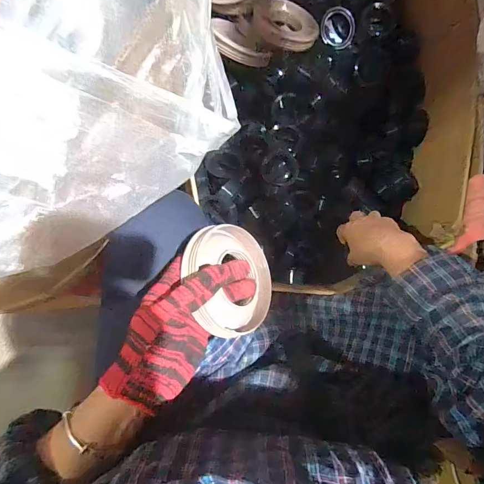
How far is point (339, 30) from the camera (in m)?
0.65
